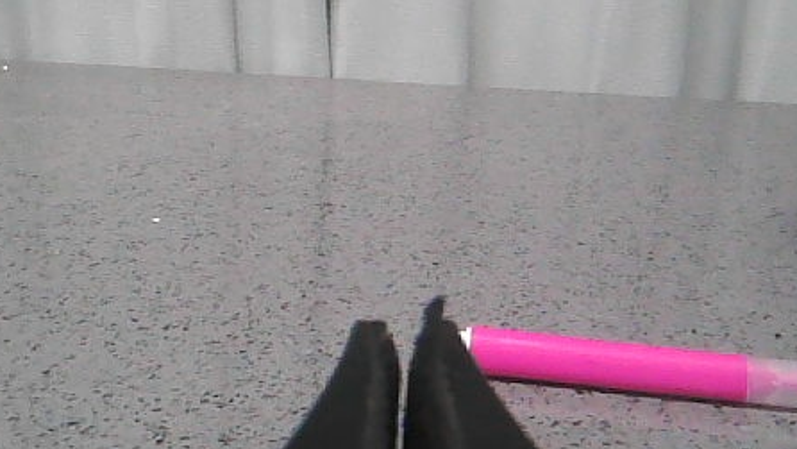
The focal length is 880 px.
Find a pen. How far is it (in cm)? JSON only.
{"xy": [513, 355], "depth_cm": 29.9}
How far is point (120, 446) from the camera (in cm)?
26.5
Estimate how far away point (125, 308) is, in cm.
34.1
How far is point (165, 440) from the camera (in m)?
0.268
